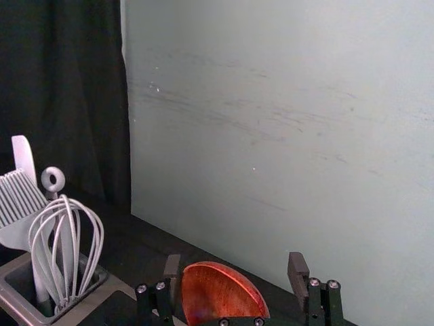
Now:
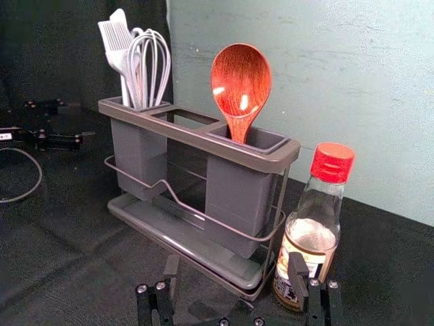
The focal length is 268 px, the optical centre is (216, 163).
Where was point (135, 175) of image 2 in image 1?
out of view
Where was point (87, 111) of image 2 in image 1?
hidden
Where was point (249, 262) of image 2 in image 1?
out of view
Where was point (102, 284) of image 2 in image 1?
out of view
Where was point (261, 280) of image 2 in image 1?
out of view
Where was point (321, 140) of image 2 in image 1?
[295, 202]
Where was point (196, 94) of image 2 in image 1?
[156, 138]
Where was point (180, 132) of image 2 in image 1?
out of view
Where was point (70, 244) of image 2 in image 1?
out of view
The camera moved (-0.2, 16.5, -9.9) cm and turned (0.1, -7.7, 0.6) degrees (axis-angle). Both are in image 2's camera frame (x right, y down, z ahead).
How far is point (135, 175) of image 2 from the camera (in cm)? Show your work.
Match in image 1: out of view, so can't triangulate
Depth by eye ≈ 33.3 cm
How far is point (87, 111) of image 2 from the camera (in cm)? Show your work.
Match in image 1: hidden, so can't triangulate
Depth by eye ≈ 80.4 cm
